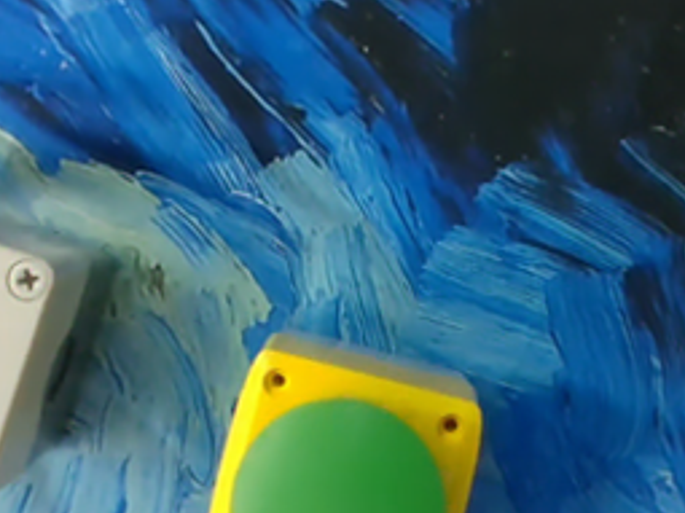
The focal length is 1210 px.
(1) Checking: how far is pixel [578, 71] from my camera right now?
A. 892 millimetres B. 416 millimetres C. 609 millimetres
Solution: B. 416 millimetres
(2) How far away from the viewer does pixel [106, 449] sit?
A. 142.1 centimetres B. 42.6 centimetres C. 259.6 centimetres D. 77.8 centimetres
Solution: B. 42.6 centimetres
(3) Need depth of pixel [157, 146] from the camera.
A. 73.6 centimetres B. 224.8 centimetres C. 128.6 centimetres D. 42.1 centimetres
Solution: D. 42.1 centimetres
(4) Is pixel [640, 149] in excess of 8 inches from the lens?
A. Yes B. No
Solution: A. Yes
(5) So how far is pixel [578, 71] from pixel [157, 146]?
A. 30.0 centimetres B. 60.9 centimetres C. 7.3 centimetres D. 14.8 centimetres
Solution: D. 14.8 centimetres
